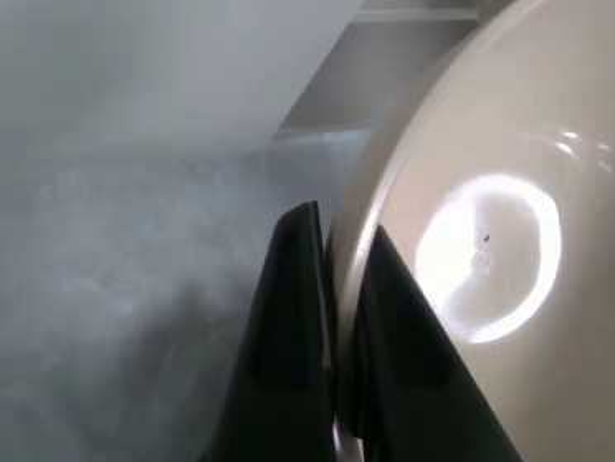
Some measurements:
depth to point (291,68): 49.1 cm
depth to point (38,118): 48.0 cm
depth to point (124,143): 61.1 cm
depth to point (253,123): 62.6 cm
